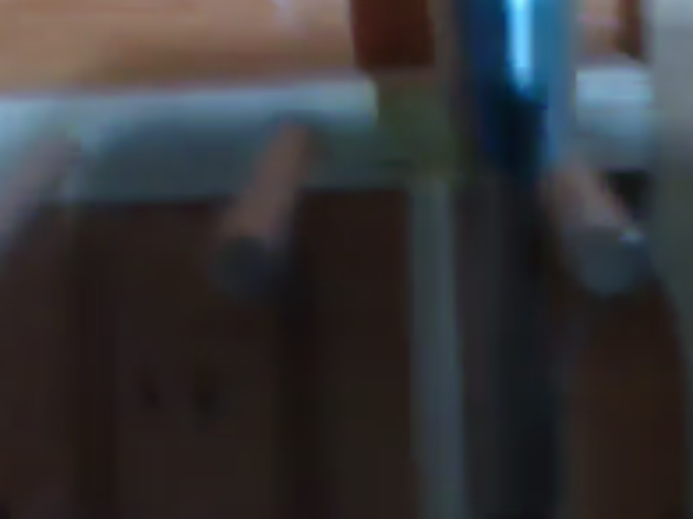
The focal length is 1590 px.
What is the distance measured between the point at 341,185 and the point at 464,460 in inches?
2.31

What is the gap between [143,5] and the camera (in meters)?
0.29

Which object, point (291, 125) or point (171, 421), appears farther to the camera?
point (171, 421)

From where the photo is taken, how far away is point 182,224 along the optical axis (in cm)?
30.6

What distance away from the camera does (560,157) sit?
23.0cm

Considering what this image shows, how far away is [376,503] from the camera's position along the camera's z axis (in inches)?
12.55

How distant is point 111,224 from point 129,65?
0.03m

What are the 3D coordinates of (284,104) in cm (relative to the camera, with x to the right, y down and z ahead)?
(-1.1, -2.8, 28.9)

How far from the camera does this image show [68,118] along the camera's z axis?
289 mm

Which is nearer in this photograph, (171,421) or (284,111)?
(284,111)

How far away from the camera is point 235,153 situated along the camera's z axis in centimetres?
29.3

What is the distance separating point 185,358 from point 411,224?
0.05 metres

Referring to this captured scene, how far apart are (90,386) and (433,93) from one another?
8.9cm

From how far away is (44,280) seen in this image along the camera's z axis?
0.31 meters

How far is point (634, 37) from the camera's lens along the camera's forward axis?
288 millimetres

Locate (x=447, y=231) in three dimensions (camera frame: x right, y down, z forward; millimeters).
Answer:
(19, -5, 299)

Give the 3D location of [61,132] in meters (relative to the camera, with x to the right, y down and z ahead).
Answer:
(-0.051, -0.023, 0.285)

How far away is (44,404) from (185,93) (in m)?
0.07

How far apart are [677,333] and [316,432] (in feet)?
0.24

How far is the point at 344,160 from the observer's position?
0.29 m
